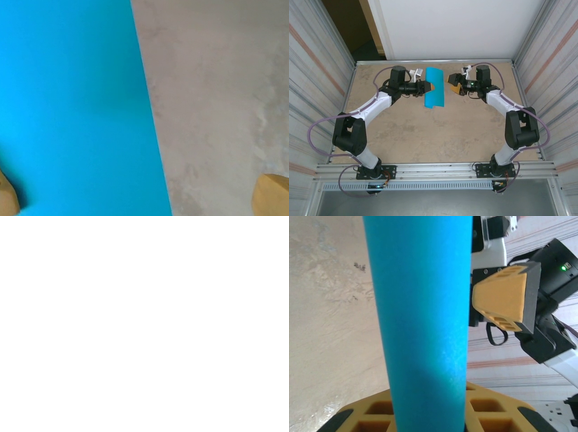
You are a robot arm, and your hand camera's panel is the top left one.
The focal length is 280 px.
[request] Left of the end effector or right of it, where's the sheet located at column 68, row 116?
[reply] left
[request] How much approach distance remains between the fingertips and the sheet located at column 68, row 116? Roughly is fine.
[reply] 50 mm
